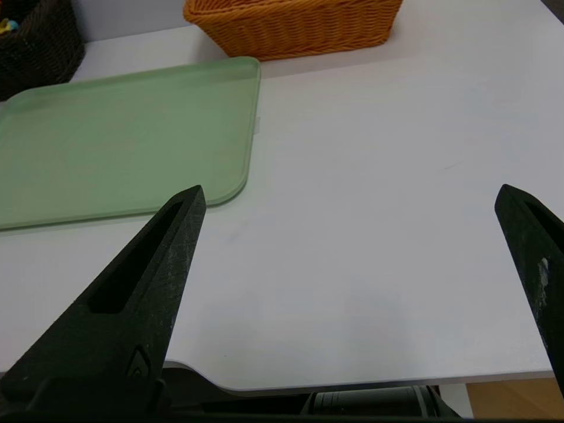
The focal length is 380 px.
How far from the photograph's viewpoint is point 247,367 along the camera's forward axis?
271 millimetres

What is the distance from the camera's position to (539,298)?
88 millimetres

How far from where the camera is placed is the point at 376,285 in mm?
287

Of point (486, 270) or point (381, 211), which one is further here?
point (381, 211)

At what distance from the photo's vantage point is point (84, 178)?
443 millimetres

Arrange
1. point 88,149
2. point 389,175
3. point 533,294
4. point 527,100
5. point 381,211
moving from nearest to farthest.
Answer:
point 533,294 < point 381,211 < point 389,175 < point 527,100 < point 88,149

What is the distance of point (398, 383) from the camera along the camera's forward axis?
24.3 cm

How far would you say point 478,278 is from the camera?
0.891 ft

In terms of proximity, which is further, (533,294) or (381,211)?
(381,211)

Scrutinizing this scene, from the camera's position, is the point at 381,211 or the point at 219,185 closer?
the point at 381,211

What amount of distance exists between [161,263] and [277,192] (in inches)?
11.17

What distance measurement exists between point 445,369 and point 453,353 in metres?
0.013

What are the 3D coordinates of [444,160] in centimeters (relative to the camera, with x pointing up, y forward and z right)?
(4.9, 35.2, 15.5)

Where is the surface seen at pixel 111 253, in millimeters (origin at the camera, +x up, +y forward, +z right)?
(-39, 367, -157)

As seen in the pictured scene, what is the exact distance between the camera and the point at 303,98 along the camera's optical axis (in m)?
0.460

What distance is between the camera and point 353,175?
36.5 centimetres

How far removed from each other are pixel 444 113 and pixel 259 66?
24.8 centimetres

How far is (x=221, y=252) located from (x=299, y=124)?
0.178 metres

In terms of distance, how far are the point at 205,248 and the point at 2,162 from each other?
328 mm

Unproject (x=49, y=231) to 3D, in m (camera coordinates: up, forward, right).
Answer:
(-0.020, 0.404, -0.233)

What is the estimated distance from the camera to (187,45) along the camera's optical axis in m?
0.610

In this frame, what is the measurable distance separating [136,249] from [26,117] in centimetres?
57.9

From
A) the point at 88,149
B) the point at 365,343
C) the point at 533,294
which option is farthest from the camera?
the point at 88,149
